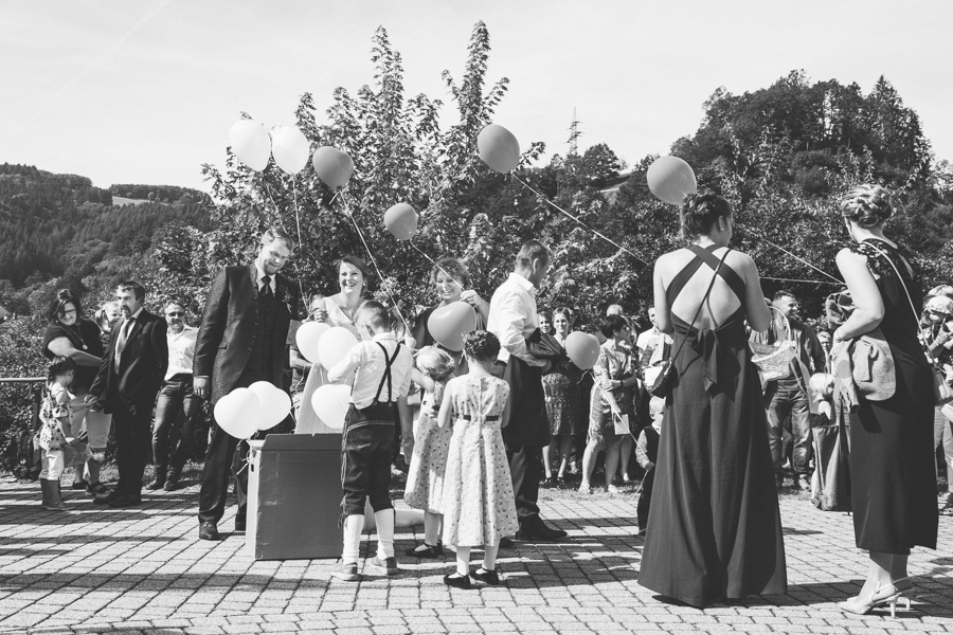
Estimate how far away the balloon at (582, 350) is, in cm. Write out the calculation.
Edge pixels: (582, 331), (582, 370)
Physical size ≈ 30.4 cm
Size in pixels = 370 − 331 = 39 px
Focal length ≈ 880 px
Distance = focal length × physical size ÷ size in pixels = 880 × 30.4 ÷ 39 = 685.9 cm
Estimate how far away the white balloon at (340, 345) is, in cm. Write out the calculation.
Edge pixels: (320, 363), (351, 332)
Physical size ≈ 29.3 cm
Size in pixels = √((351 − 320)² + (363 − 332)²) = 44 px
Distance = focal length × physical size ÷ size in pixels = 880 × 29.3 ÷ 44 = 586.0 cm
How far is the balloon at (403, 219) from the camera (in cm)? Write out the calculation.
Edge pixels: (401, 202), (401, 240)
Physical size ≈ 33.7 cm
Size in pixels = 240 − 202 = 38 px
Distance = focal length × physical size ÷ size in pixels = 880 × 33.7 ÷ 38 = 780.4 cm
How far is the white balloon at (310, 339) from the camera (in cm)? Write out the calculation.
Edge pixels: (322, 322), (310, 362)
Physical size ≈ 29.4 cm
Size in pixels = √((322 − 310)² + (362 − 322)²) = 42 px
Distance = focal length × physical size ÷ size in pixels = 880 × 29.4 ÷ 42 = 616.0 cm
